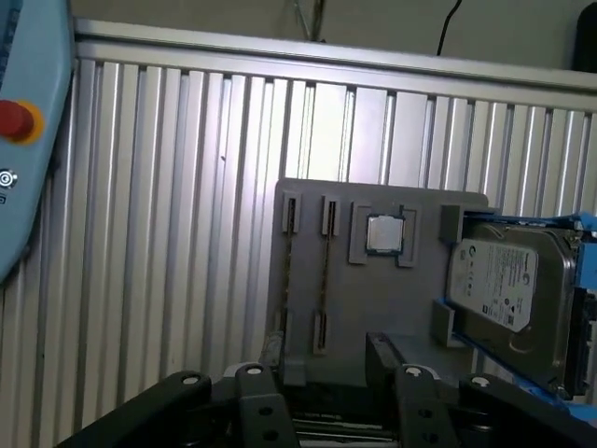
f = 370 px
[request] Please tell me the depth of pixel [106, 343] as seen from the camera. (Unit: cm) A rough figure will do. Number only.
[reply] 36
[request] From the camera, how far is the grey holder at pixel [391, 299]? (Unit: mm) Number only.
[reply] 354
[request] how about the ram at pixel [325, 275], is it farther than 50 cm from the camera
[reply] no
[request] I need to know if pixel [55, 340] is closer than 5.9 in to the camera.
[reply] no
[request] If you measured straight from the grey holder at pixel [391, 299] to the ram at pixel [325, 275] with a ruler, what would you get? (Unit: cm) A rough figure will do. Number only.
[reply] 7
